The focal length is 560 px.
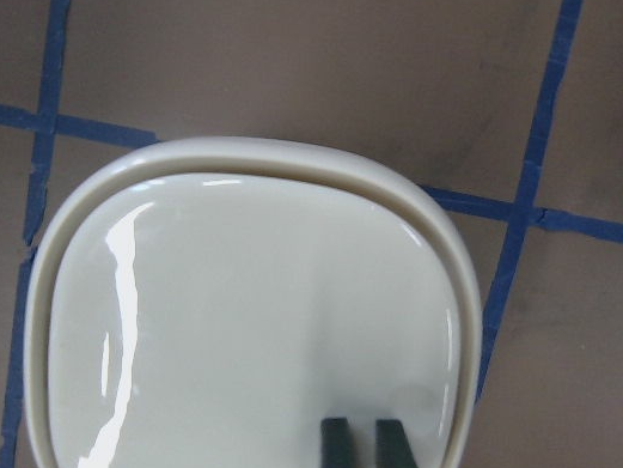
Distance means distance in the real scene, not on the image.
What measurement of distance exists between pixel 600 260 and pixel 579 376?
0.218 feet

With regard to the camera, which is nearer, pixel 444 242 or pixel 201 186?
pixel 201 186

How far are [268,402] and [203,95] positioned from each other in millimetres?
180

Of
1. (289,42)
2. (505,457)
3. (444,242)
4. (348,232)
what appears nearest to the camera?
(348,232)

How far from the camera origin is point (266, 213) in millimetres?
153

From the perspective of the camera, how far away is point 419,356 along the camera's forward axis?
0.158 meters

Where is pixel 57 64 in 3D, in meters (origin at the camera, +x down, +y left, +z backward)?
(-0.086, 0.128, -0.286)

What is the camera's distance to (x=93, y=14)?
0.928 ft

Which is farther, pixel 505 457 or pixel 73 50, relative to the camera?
pixel 505 457

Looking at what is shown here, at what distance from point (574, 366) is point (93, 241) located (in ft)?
0.874

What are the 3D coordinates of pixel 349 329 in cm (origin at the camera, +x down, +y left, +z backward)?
(2.7, -1.1, -15.7)

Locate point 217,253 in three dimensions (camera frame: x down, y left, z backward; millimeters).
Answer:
(5, 26, -155)

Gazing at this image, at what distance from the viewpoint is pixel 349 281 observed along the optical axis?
0.507ft

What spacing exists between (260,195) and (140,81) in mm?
167

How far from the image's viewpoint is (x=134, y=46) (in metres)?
0.285

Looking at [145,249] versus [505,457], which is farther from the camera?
[505,457]

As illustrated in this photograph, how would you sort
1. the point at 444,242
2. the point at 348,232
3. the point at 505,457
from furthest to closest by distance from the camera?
the point at 505,457
the point at 444,242
the point at 348,232

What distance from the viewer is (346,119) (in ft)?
0.951

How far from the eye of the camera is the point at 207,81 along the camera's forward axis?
28.8cm

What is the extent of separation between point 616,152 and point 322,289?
8.51 inches

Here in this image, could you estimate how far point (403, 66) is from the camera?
0.939ft

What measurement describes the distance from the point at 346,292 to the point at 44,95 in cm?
21.6

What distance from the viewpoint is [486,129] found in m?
0.290
